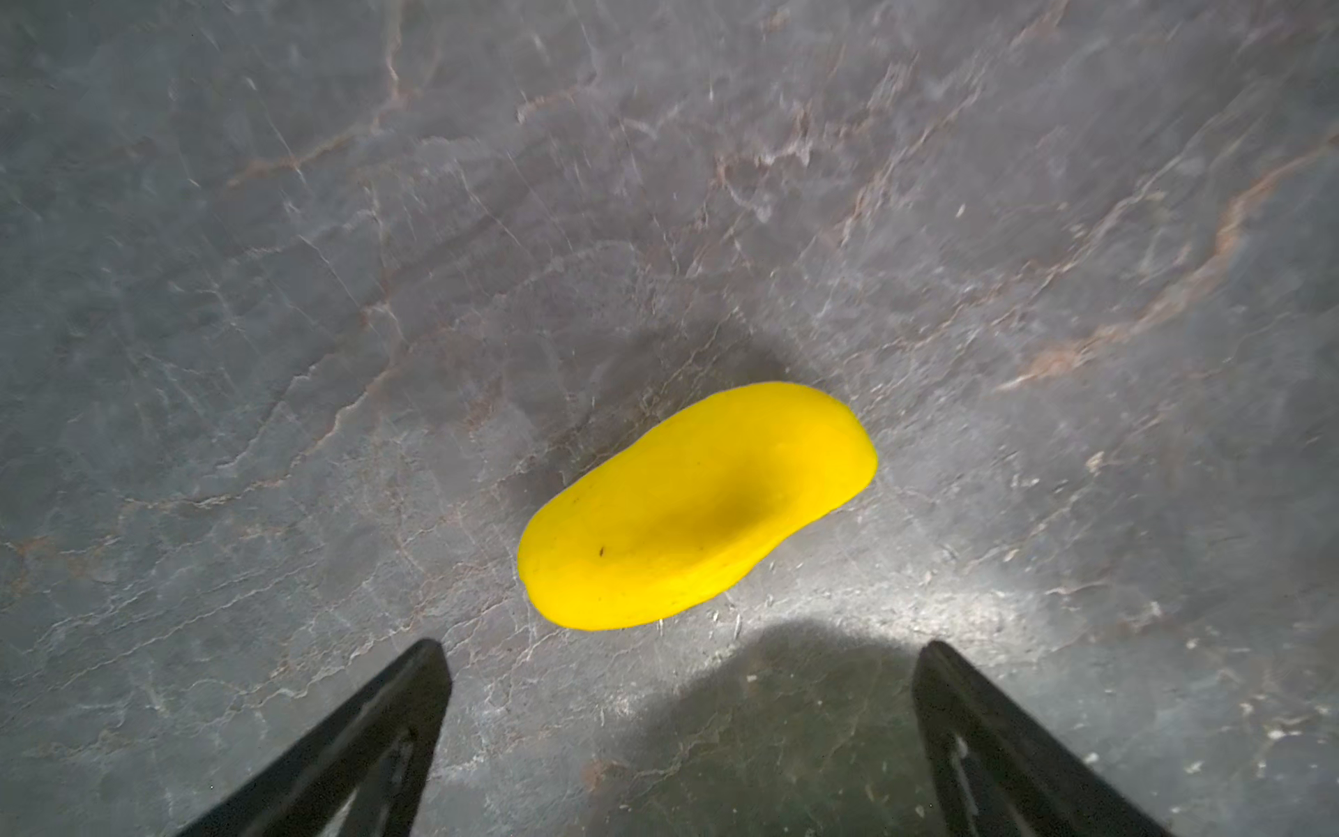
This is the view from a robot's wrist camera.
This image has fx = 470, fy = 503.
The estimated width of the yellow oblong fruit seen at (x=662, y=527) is 0.052 metres.
